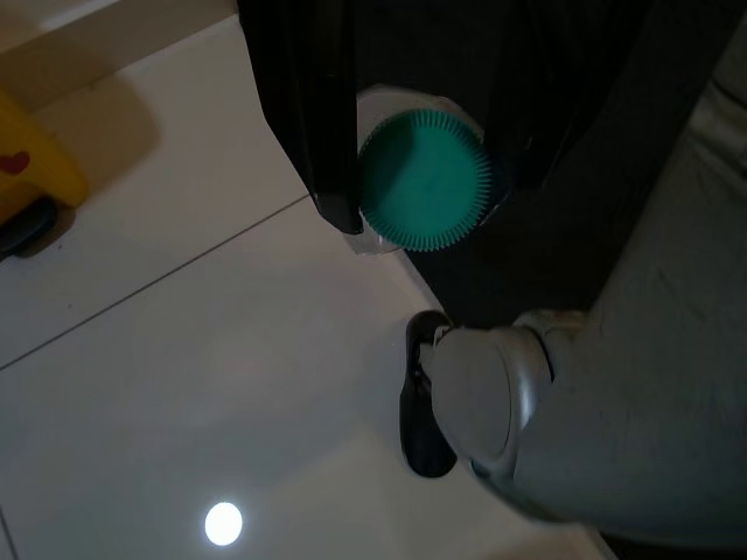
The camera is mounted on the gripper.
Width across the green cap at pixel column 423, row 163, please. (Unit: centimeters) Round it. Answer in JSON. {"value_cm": 3}
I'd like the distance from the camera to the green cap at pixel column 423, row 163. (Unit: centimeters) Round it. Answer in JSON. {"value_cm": 9}
